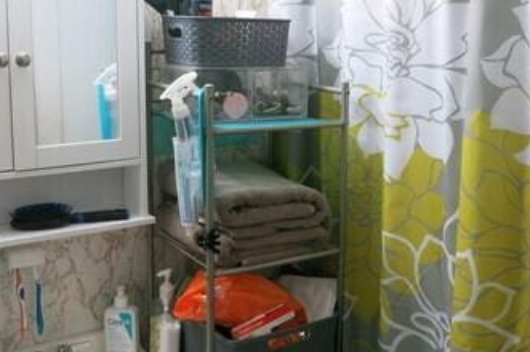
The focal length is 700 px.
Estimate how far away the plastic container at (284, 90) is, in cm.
185.8
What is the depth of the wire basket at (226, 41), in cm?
172.4
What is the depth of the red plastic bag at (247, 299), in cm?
176.6
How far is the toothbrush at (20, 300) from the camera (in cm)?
175.1
